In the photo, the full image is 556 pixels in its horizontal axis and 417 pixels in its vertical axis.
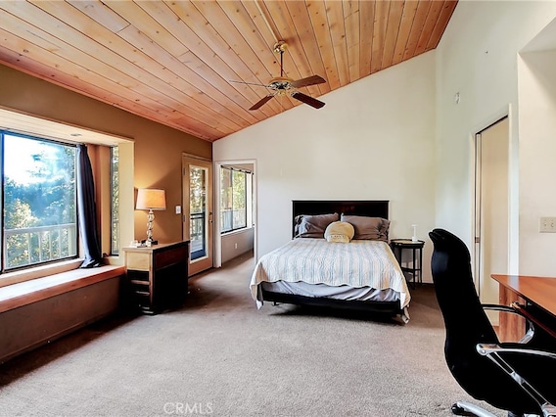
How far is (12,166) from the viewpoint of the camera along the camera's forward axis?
3.06 m

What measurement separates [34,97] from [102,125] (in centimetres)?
76

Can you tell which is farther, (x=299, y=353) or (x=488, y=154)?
(x=488, y=154)

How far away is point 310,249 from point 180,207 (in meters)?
2.30

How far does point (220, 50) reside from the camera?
3109 mm

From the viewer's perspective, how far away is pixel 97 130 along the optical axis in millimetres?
3398

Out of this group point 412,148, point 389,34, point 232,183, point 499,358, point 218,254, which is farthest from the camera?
point 232,183

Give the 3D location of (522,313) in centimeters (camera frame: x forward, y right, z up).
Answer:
(183, 141, -61)

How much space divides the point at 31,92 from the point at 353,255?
137 inches

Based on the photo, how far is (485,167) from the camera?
3346 millimetres

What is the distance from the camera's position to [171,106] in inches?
159

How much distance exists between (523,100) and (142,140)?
4.00 metres

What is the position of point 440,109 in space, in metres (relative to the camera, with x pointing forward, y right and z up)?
(4.66, 2.40, 1.46)

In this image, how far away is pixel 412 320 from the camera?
3441 millimetres

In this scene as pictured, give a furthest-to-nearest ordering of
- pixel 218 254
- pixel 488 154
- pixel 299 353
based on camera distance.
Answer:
pixel 218 254 → pixel 488 154 → pixel 299 353

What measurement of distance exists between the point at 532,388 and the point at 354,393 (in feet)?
3.62

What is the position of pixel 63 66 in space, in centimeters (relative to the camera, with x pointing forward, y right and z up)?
(270, -188, 124)

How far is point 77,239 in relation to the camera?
380cm

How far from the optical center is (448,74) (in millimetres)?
4206

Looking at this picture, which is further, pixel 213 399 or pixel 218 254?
pixel 218 254

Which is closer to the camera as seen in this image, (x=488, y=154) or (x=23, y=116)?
(x=23, y=116)

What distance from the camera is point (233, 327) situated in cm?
323

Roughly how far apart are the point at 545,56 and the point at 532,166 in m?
0.78
